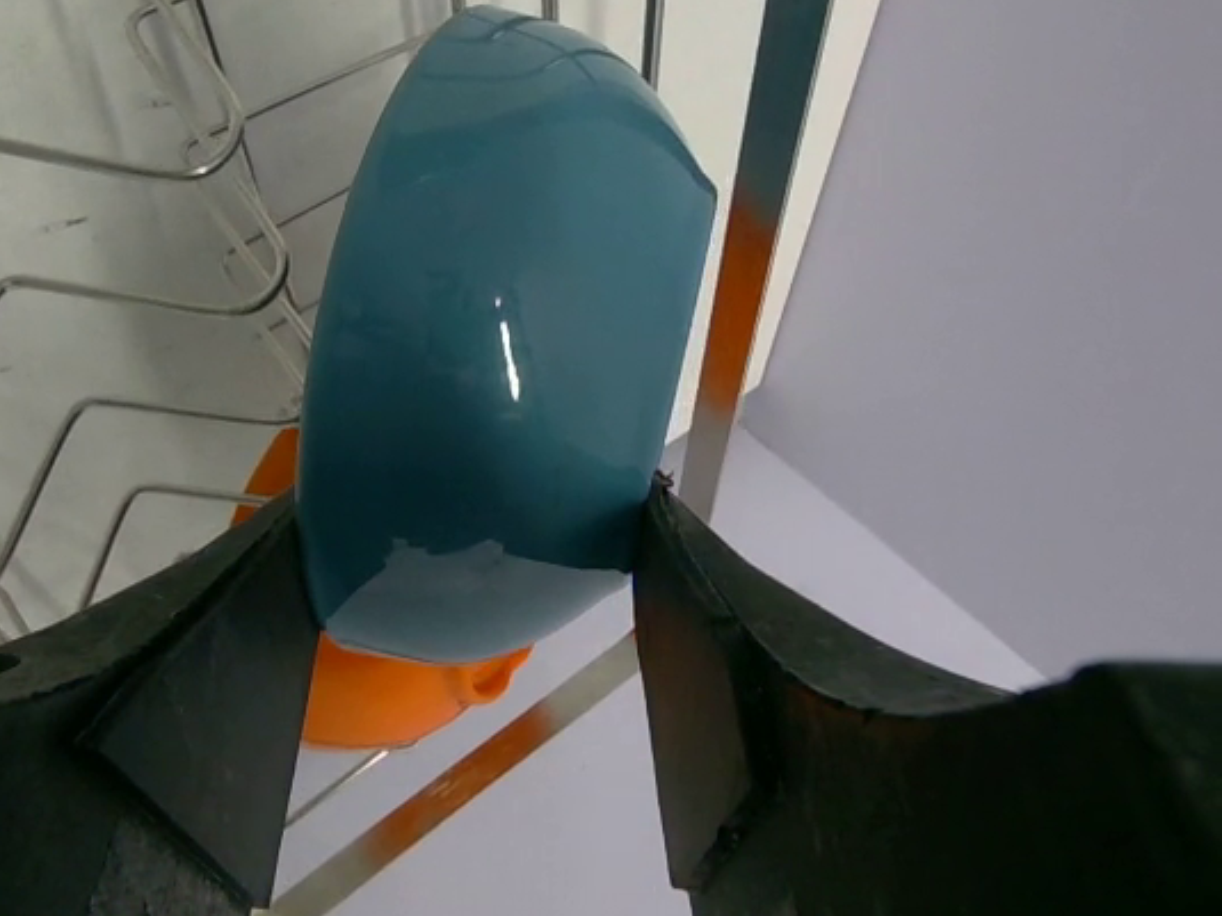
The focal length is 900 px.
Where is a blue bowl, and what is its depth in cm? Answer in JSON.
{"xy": [519, 261], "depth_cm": 11.3}
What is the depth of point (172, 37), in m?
0.198
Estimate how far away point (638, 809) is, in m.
0.423
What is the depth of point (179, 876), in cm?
8.5
